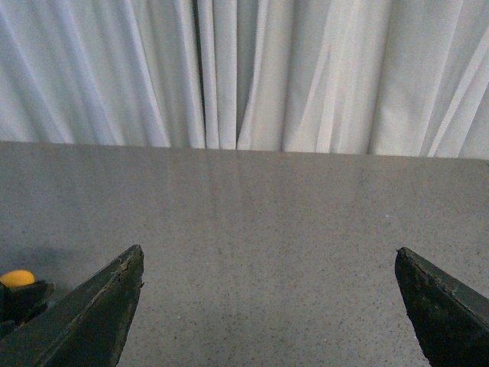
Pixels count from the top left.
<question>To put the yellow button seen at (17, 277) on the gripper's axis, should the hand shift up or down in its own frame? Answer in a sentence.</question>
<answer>In the end effector's frame, the vertical direction toward the yellow button seen at (17, 277) is down.</answer>
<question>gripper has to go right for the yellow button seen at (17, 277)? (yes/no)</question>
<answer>No</answer>
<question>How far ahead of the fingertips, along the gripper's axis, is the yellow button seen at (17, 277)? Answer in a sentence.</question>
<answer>The yellow button seen at (17, 277) lies ahead of the gripper tips, along the gripper axis, by 5.7 in.</answer>
